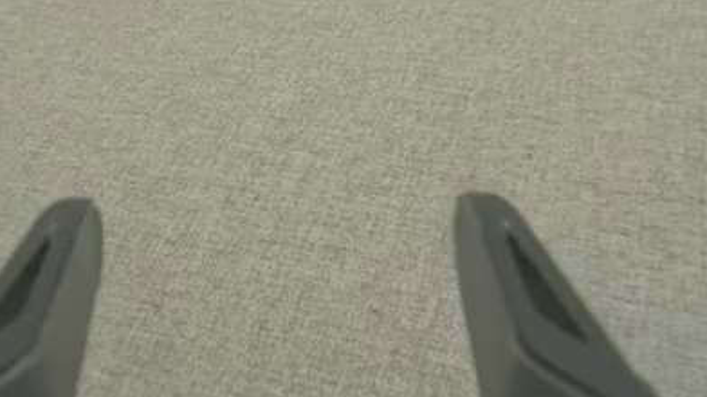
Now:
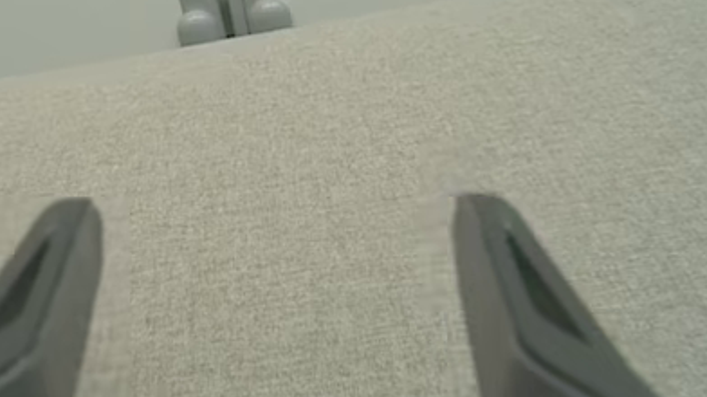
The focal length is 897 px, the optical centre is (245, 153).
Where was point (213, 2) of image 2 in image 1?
out of view
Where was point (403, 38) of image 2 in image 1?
out of view
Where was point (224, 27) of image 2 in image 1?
out of view
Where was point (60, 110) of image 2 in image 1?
out of view
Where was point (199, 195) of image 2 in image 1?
out of view
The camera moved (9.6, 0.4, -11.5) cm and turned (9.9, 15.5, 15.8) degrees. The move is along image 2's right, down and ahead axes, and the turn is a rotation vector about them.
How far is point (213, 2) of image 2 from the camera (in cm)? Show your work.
Match in image 1: out of view, so can't triangulate
Depth by eye ≈ 85.2 cm
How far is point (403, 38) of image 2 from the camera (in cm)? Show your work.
Match in image 1: out of view, so can't triangulate
Depth by eye ≈ 44.1 cm
